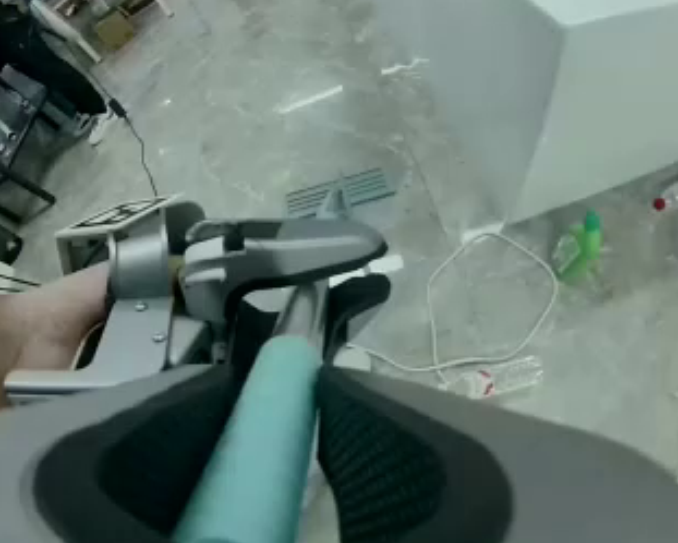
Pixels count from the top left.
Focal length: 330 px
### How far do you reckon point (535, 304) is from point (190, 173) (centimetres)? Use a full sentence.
Point (535, 304) and point (190, 173) are 127.9 cm apart.

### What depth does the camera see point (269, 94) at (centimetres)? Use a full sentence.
The camera is separated from point (269, 94) by 127.4 cm.

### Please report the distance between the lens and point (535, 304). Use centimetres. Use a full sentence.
The depth of point (535, 304) is 76.5 cm.

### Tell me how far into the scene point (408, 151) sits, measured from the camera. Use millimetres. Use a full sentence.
The depth of point (408, 151) is 990 mm.

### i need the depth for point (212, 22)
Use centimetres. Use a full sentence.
Along the camera's viewing axis, point (212, 22) is 175.8 cm out.

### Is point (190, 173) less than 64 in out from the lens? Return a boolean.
True

